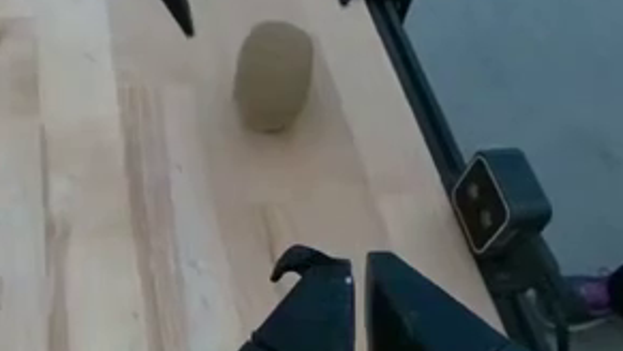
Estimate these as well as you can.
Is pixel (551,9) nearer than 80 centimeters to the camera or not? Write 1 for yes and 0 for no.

0

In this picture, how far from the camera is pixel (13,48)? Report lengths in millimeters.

about 451 millimeters

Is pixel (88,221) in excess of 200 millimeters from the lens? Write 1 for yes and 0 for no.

1

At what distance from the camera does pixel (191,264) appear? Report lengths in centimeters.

about 37.7 centimeters

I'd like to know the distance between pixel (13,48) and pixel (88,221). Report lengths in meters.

about 0.148 meters

